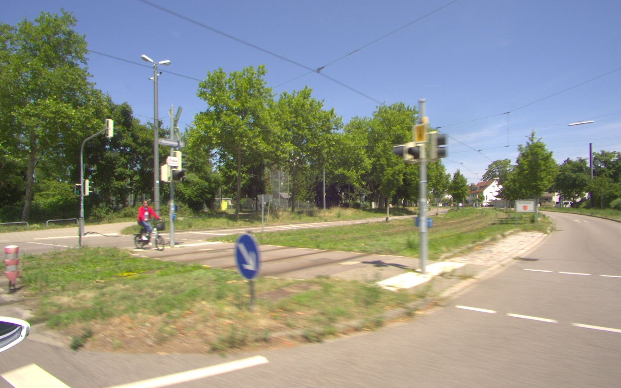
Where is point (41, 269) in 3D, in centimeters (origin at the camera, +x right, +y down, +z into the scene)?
(-634, 158, 746)

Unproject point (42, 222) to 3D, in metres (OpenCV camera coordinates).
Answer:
(-19.19, 1.58, 22.74)

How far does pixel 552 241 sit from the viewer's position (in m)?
13.8

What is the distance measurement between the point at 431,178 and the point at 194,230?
21996 mm

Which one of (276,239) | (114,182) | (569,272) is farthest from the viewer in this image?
(114,182)

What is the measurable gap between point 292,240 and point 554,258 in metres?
9.35

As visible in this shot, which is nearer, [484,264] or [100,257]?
[484,264]

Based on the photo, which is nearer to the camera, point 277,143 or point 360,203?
point 277,143

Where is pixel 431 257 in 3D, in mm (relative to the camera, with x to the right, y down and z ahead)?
(3447, 1567, 9057)

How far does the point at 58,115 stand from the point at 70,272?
709 inches

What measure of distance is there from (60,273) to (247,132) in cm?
1942

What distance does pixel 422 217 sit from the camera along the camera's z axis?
31.7 meters

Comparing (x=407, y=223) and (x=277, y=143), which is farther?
(x=277, y=143)

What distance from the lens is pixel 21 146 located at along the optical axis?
70.3ft

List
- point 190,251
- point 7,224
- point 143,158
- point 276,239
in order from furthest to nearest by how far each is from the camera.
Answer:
point 143,158
point 7,224
point 276,239
point 190,251

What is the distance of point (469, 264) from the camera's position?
326 inches

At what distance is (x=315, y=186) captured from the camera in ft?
169

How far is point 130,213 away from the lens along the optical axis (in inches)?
1161

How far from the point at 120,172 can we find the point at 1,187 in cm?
1462

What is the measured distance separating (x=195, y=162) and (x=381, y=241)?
90.3ft

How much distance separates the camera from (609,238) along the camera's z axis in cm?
1490

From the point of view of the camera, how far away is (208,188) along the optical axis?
34773mm

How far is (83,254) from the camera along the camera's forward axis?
31.2 feet
